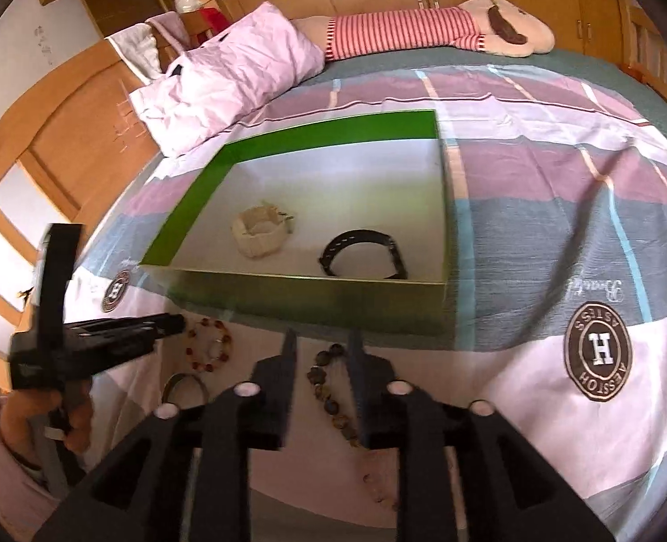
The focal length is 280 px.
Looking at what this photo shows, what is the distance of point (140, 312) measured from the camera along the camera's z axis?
0.30 metres

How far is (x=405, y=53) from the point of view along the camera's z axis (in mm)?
646

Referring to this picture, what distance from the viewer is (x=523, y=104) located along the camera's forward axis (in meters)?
0.33

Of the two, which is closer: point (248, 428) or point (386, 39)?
point (248, 428)

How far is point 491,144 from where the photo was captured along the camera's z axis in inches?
11.30

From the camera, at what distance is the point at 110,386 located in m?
0.24

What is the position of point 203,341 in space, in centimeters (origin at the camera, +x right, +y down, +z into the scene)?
(-12.7, 6.9, 24.3)

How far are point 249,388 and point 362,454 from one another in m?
0.13

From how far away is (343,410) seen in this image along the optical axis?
0.18m

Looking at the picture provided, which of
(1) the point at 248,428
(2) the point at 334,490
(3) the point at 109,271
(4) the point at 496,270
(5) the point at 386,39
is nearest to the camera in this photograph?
(1) the point at 248,428

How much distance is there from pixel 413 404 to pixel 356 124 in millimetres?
281

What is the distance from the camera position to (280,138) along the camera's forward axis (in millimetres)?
304

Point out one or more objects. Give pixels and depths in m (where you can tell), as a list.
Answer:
- striped plush toy (418, 26)
- box (311, 287): 0.165 m
- brown bead bracelet (329, 378)
- pink pillow (231, 80): 0.522 m
- red beads (208, 345): 0.239 m

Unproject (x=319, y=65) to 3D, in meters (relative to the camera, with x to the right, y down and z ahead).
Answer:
(-0.035, -0.605, 0.644)

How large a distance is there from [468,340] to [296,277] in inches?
5.08

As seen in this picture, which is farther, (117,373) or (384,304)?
(117,373)

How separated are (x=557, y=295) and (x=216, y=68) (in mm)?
784

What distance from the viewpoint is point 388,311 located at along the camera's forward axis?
0.17m
